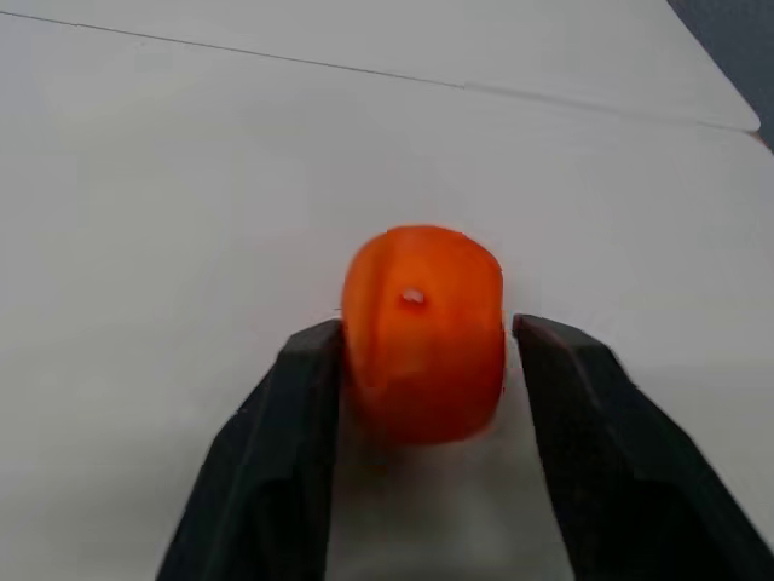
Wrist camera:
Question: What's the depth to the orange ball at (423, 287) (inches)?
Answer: 3.6 inches

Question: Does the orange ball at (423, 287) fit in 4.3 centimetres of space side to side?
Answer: yes

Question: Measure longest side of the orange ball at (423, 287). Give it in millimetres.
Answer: 44 millimetres

